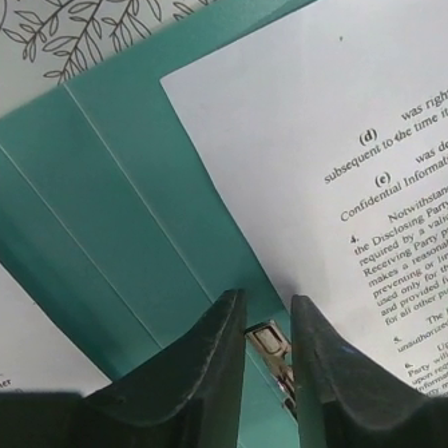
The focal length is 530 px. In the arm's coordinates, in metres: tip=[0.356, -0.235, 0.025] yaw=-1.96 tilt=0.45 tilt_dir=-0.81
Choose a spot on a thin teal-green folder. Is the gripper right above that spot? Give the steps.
Thin teal-green folder: pixel (87, 190)
Spot straight below the gripper: (263, 295)
Offset right in the image ≈ -0.044 m
Offset up in the image ≈ 0.036 m
Image right, in the arm's axes = (cos(yaw), sin(yaw)) = (cos(-1.96), sin(-1.96)) = (-0.379, -0.925)
Image up, in the arm's axes = (-sin(yaw), cos(yaw)) = (0.925, -0.379)
Move = offset right × image right + offset up × image up = -0.044 × (-0.379, -0.925) + 0.036 × (0.925, -0.379) = (0.050, 0.027) m
Target = tip + move = (0.356, -0.235) + (0.050, 0.027) = (0.406, -0.208) m
Distance to move = √(0.050² + 0.027²) = 0.057 m
Lined up (within 0.02 m)? 0.057 ≥ 0.02, so no
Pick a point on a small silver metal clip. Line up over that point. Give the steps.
Small silver metal clip: pixel (269, 340)
Spot straight below the gripper: (263, 295)
Offset right in the image ≈ 0.002 m
Offset up in the image ≈ -0.014 m
Image right, in the arm's axes = (cos(yaw), sin(yaw)) = (cos(-1.96), sin(-1.96)) = (-0.379, -0.925)
Image up, in the arm's axes = (-sin(yaw), cos(yaw)) = (0.925, -0.379)
Move = offset right × image right + offset up × image up = 0.002 × (-0.379, -0.925) + (-0.014) × (0.925, -0.379) = (-0.014, 0.003) m
Target = tip + move = (0.356, -0.235) + (-0.014, 0.003) = (0.342, -0.232) m
Distance to move = √((-0.014)² + 0.003²) = 0.014 m
Already lined up (within 0.02 m)? 0.014 < 0.02, so yes
